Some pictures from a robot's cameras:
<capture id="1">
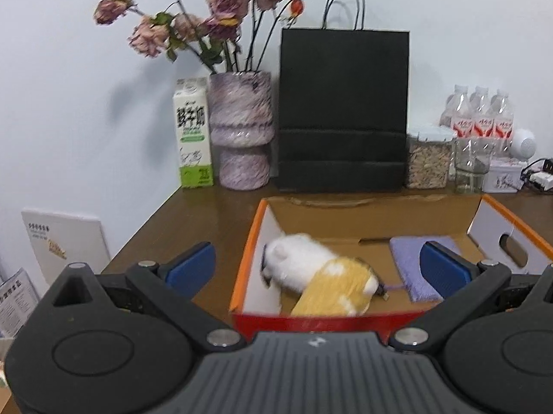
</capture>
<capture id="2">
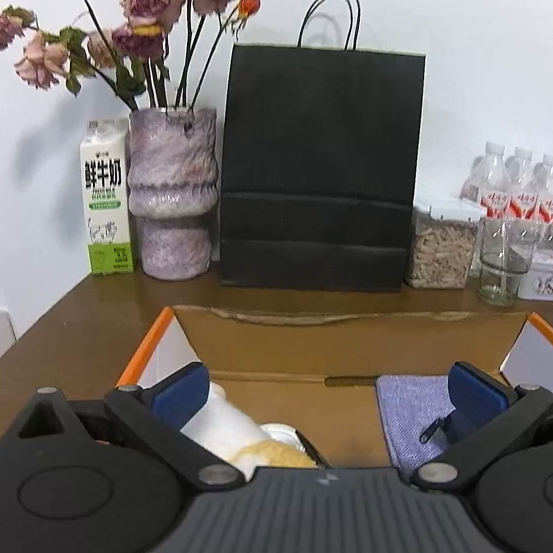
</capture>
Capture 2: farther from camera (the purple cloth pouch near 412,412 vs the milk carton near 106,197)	The milk carton
